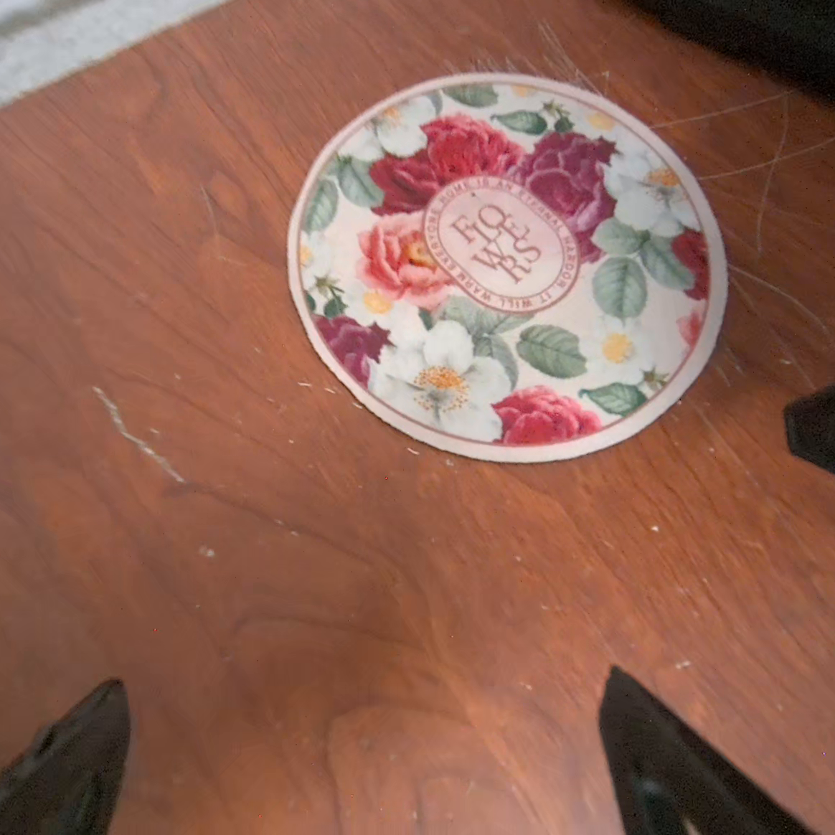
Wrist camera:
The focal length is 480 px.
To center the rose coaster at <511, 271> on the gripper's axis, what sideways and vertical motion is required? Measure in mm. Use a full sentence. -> Aligning the claw with the rose coaster at <511, 271> in the end effector's frame takes 61 millimeters to the right and 46 millimeters up.
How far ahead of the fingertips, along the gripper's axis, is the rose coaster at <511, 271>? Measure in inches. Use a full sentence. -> Along the tool axis, the rose coaster at <511, 271> sits beyond the tool tip by 5.8 inches.
